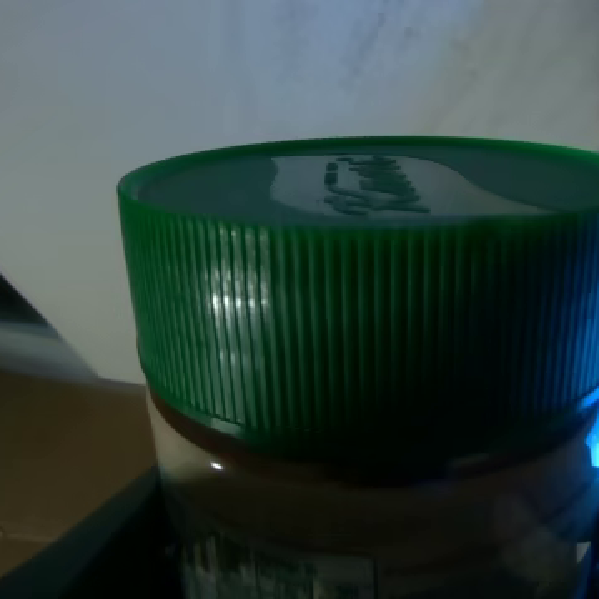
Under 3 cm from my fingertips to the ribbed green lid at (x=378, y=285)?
nope

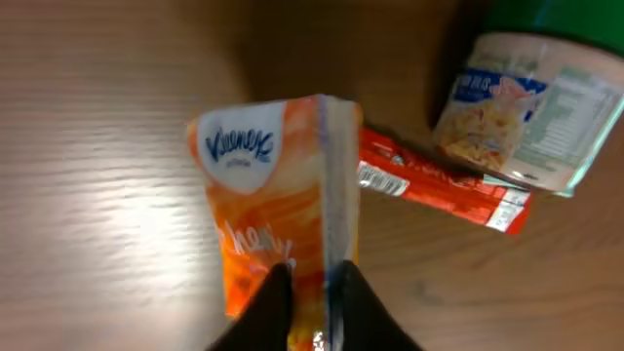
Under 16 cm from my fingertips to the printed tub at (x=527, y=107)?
yep

